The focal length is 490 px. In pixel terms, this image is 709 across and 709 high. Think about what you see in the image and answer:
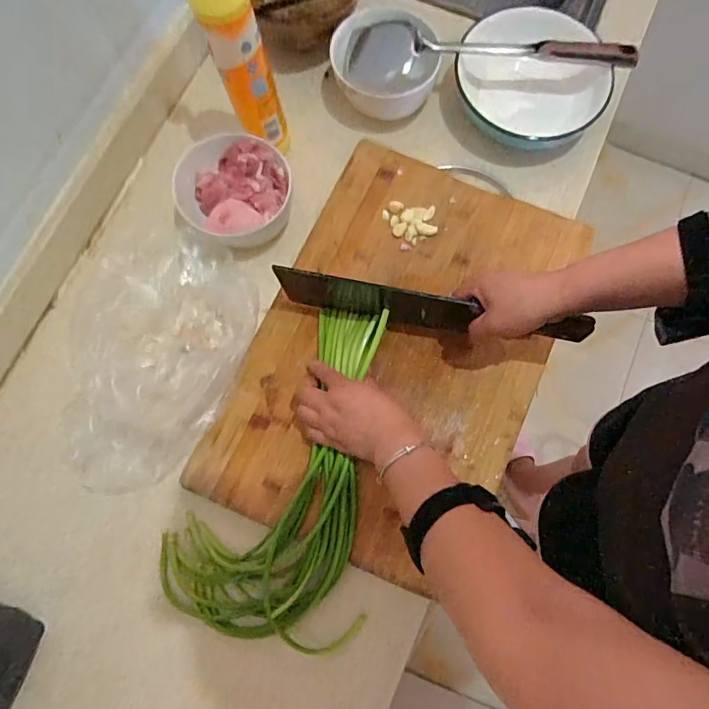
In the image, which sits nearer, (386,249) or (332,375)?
(332,375)

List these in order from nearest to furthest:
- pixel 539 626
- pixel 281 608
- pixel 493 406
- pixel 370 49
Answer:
pixel 539 626
pixel 281 608
pixel 493 406
pixel 370 49

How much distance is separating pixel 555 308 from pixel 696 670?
27.6 centimetres

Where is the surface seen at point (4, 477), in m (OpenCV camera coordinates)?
(-0.377, 0.140, 0.577)

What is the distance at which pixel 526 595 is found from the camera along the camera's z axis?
26.1 cm

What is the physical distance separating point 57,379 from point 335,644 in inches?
16.91

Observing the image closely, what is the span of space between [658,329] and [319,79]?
540mm

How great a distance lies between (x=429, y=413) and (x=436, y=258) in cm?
19.1

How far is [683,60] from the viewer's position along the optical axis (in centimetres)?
114.2

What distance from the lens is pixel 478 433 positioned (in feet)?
1.714

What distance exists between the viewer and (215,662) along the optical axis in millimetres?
503

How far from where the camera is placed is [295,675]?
49.0cm

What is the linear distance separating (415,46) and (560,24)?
0.195 meters

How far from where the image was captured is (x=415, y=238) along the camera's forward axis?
1.928 feet

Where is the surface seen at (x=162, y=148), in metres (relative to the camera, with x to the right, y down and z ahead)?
(-0.233, -0.255, 0.671)

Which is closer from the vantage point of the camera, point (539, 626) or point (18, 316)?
point (539, 626)

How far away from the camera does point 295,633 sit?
47.8cm

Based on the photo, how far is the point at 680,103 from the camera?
124.4 centimetres

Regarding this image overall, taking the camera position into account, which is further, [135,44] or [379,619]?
[135,44]

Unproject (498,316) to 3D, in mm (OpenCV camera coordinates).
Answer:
(135, -33, 435)

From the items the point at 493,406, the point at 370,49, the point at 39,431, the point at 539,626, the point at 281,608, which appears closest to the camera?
the point at 539,626

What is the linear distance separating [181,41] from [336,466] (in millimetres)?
564

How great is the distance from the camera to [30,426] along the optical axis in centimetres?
59.1
